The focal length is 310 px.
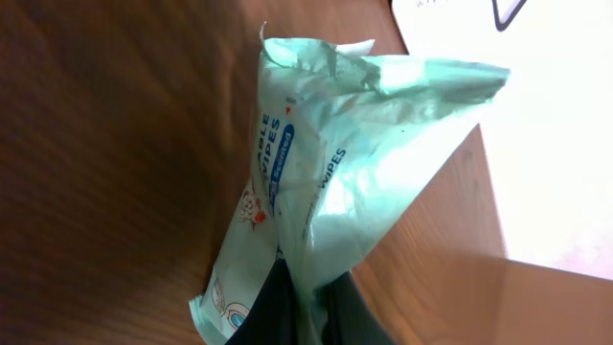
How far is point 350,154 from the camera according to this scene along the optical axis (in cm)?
9.3

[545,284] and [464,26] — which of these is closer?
[464,26]

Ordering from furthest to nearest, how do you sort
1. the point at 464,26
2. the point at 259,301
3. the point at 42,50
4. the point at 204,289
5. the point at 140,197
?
1. the point at 464,26
2. the point at 204,289
3. the point at 140,197
4. the point at 42,50
5. the point at 259,301

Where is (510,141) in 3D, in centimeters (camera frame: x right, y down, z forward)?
(33.3, -4.8, 49.7)

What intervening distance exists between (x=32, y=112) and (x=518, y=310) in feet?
3.07

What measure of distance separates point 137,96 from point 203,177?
0.130 ft

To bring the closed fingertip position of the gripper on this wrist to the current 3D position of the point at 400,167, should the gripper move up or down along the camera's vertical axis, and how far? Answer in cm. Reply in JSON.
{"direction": "up", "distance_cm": 3.6}

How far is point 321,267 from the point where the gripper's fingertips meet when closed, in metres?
0.01

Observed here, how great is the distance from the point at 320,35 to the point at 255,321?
0.17 meters

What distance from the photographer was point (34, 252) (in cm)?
8.9

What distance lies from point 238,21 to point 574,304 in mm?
912

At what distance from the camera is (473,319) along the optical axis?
0.55 meters

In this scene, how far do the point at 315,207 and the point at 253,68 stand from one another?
0.282ft

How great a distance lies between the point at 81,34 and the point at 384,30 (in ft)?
0.69

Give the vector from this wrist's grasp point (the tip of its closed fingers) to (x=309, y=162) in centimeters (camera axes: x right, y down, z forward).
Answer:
(0.2, -3.8, 0.2)

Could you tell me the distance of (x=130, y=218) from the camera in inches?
4.26

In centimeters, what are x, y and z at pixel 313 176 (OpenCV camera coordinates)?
(0.3, 0.2, 9.4)

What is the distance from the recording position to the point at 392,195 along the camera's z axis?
9.5 cm

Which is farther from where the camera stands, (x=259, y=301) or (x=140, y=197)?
(x=140, y=197)

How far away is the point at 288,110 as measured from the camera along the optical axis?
0.11 meters

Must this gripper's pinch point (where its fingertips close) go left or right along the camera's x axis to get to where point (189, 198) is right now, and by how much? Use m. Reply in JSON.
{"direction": "left", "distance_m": 0.046}

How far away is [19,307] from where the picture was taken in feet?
0.29

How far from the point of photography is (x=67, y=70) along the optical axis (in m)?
0.09

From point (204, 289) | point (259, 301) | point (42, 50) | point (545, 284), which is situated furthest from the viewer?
point (545, 284)

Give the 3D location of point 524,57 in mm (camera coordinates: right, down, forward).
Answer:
(272, -139, 379)

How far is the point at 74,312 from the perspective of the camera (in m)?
0.10

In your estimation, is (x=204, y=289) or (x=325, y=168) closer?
(x=325, y=168)
